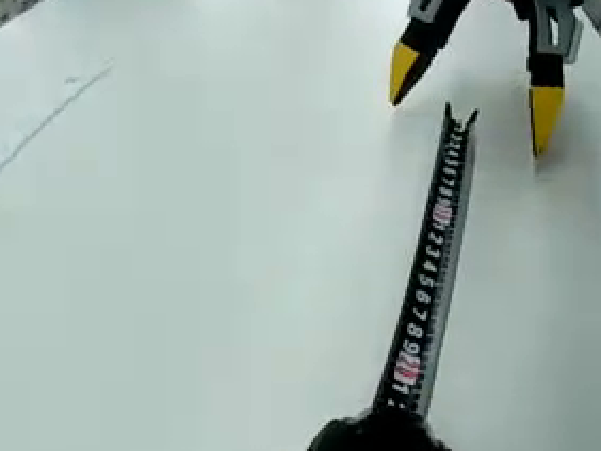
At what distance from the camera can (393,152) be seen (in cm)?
31.4

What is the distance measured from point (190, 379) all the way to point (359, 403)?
80 mm

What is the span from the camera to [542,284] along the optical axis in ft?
0.745

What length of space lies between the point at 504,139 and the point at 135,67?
0.390 metres

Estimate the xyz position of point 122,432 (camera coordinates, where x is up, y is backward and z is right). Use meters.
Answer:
(-0.092, -0.183, -0.086)

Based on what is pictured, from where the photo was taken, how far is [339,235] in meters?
0.260

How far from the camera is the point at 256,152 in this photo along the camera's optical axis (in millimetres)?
323

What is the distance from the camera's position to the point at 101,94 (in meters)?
0.431

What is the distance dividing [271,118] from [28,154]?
0.232 meters

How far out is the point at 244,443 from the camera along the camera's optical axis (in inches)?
6.99

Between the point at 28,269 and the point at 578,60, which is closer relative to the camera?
the point at 28,269

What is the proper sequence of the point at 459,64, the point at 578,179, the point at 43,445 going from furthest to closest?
the point at 459,64 → the point at 578,179 → the point at 43,445

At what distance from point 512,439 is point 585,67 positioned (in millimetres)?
468

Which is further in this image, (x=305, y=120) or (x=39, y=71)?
(x=39, y=71)

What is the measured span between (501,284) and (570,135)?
19.6 cm

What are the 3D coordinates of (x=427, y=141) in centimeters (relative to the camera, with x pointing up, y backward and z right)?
(6.5, -32.3, 9.1)

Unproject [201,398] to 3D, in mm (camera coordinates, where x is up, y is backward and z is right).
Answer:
(-78, -194, -47)

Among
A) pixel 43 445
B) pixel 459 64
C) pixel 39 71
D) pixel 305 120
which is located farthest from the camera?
pixel 39 71

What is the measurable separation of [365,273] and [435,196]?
6.8 centimetres

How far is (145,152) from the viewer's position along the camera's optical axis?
33.9 cm

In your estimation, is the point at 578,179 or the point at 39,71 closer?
the point at 578,179

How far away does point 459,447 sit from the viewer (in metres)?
0.168

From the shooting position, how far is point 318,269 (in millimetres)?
243
